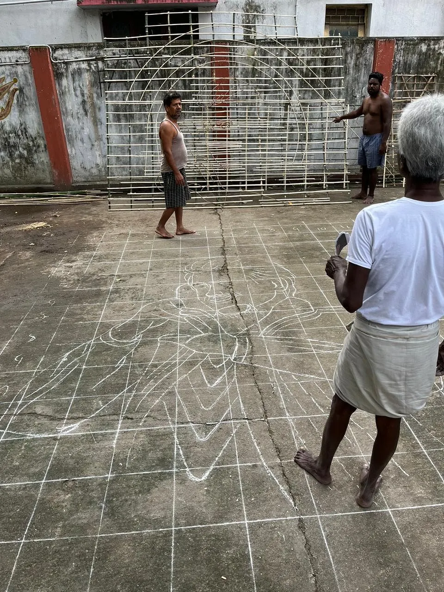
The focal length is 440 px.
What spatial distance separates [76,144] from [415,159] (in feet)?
21.3

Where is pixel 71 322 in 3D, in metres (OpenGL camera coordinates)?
(-1.14, -0.20, -3.36)

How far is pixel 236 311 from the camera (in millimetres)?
3420

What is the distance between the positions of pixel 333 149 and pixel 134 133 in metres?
3.14

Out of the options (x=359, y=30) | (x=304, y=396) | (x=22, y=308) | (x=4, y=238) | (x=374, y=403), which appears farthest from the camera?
(x=359, y=30)

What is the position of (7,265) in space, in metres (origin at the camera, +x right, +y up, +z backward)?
(-2.20, 0.31, -4.53)

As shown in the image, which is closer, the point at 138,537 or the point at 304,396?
the point at 138,537

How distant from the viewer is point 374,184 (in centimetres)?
601

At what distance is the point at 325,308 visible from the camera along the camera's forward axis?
3.44 meters

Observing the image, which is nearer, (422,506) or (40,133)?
(422,506)

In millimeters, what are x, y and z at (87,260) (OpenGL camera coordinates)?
(-1375, 361, -4520)

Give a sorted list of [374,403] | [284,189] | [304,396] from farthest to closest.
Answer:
[284,189]
[304,396]
[374,403]

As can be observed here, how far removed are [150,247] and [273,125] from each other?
339 cm

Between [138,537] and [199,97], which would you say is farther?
[199,97]

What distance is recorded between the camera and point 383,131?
569 cm

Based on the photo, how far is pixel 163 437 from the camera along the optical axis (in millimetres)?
2234

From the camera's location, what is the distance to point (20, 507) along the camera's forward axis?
6.21 feet

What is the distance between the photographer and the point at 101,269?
428 cm

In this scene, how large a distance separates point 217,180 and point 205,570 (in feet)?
18.2

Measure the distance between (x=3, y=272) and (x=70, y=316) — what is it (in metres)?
1.40

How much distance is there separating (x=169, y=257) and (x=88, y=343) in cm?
161

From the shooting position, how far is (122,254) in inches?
182

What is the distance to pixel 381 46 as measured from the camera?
6.66m
